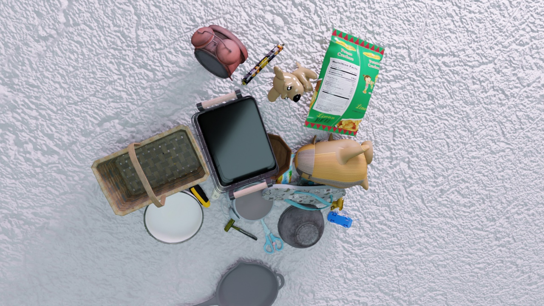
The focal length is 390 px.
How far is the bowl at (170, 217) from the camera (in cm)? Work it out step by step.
Edges: (143, 216), (203, 216)
Physical span across the view ≈ 16.2 cm
Span in the image = 203 - 143 = 60 px
Distance = focal length * physical span / span in the image = 390 * 16.2 / 60 = 105.3 cm
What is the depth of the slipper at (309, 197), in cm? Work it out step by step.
Edges: (262, 191), (343, 196)
Physical span across the view ≈ 22.8 cm
Span in the image = sqrt((343 - 262)^2 + (196 - 191)^2) = 81 px
Distance = focal length * physical span / span in the image = 390 * 22.8 / 81 = 109.8 cm
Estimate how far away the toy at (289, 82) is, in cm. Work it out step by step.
Edges: (273, 78), (316, 78)
Physical span across the view ≈ 11.2 cm
Span in the image = 316 - 273 = 43 px
Distance = focal length * physical span / span in the image = 390 * 11.2 / 43 = 101.6 cm
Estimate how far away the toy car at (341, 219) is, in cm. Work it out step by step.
Edges: (327, 215), (351, 224)
Physical span across the view ≈ 8.0 cm
Span in the image = sqrt((351 - 327)^2 + (224 - 215)^2) = 26 px
Distance = focal length * physical span / span in the image = 390 * 8.0 / 26 = 120.0 cm
